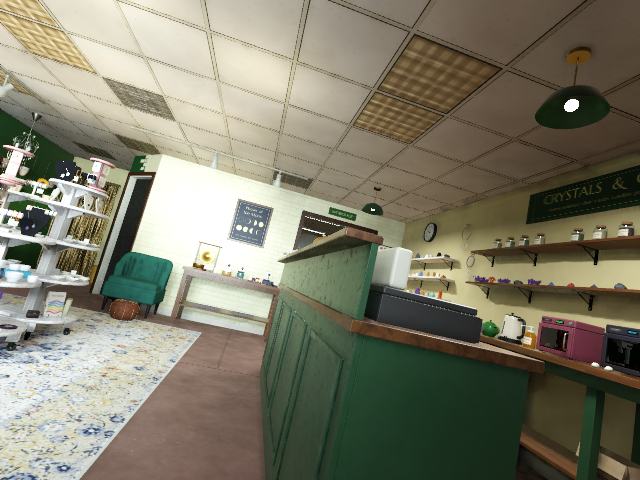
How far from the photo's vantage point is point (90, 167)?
6.96 m

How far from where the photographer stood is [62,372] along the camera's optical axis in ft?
7.28

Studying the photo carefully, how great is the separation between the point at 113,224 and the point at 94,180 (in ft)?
9.29

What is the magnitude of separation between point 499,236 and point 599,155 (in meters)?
1.19

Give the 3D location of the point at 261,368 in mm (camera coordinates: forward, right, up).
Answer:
(3178, -565, -1241)

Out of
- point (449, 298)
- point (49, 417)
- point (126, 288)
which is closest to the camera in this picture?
point (49, 417)

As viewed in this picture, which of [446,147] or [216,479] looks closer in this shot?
[216,479]

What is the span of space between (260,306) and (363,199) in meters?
2.37

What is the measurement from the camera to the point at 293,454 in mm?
1208

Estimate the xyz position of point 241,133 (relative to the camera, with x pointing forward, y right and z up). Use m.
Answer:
(3.700, -0.883, 1.198)

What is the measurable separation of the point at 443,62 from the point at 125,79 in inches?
111.82

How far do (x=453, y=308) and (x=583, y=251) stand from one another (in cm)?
223.6

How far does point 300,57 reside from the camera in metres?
2.22

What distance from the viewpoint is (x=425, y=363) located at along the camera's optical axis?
91.6 cm

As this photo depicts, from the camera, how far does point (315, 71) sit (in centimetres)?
232.4

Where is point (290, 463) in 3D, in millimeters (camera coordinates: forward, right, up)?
(1216, -109, -826)

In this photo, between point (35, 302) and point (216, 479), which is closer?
point (216, 479)

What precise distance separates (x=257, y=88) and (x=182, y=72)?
25.51 inches

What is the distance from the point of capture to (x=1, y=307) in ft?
9.08

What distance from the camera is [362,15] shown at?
1.77 meters

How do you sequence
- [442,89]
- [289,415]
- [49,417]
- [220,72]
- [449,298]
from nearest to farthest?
[289,415]
[49,417]
[442,89]
[220,72]
[449,298]

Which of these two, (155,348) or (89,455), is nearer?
(89,455)

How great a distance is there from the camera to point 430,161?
328.4 cm
